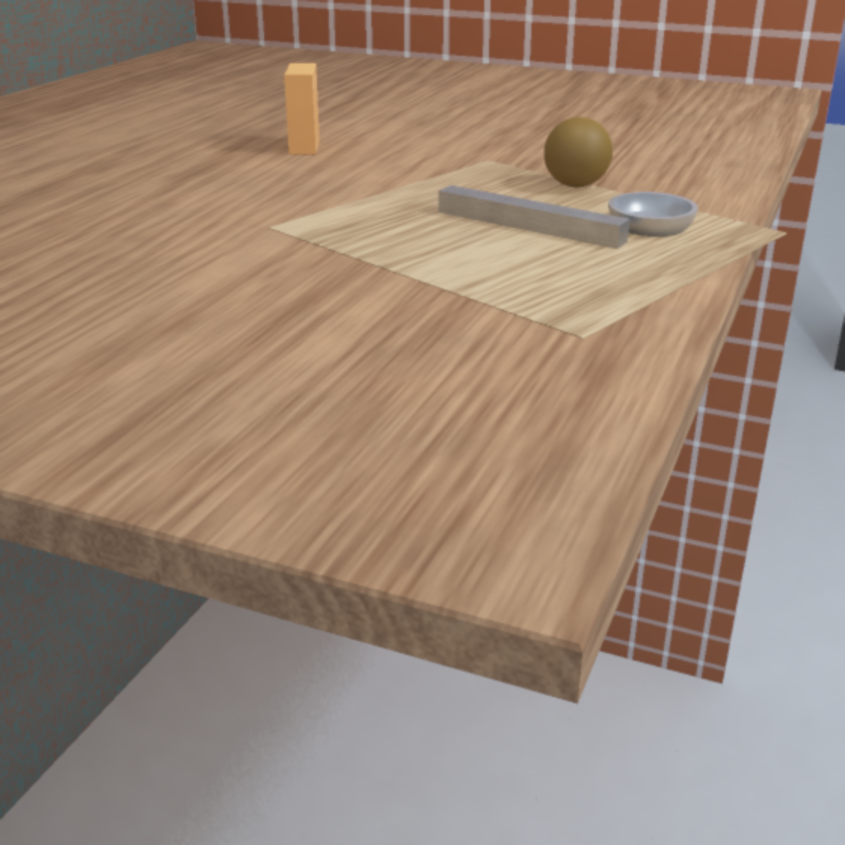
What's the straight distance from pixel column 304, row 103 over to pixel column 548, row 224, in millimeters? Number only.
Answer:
303
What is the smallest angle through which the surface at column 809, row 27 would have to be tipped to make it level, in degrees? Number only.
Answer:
90
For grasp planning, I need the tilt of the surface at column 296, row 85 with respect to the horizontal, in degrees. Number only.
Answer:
90
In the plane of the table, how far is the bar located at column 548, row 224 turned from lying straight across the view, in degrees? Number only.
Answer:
33
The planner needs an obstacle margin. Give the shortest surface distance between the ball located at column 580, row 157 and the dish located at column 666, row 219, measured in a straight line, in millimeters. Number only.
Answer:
50
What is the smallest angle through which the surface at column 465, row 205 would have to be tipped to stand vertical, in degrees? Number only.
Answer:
0
